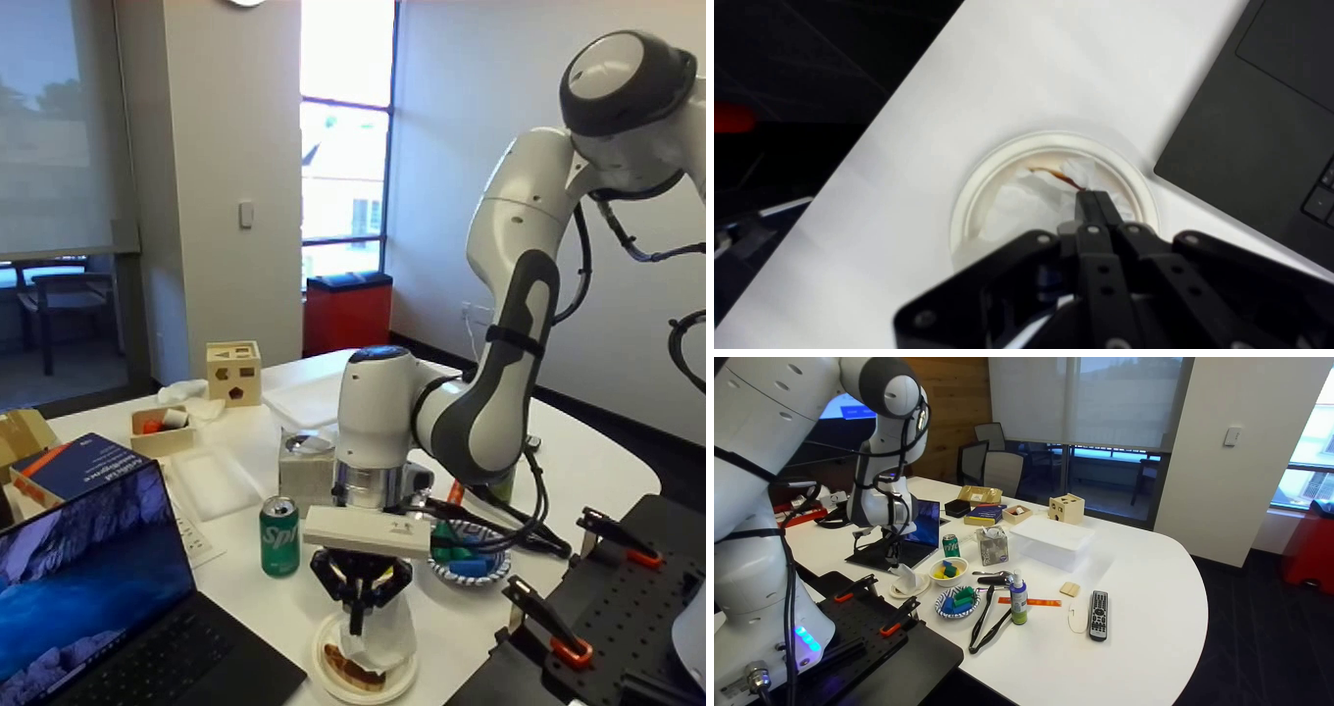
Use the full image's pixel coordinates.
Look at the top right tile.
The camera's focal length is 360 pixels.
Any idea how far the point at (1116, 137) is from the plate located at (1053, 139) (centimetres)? approx 4.9 centimetres
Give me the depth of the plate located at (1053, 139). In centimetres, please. Somewhere near 26.3 centimetres.
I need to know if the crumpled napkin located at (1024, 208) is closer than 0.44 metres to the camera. yes
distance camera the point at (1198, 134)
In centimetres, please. 26.9 centimetres, roughly.
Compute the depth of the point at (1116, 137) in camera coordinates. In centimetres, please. Roughly 26.8 centimetres.
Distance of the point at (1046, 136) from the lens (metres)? Looks like 0.263 metres.
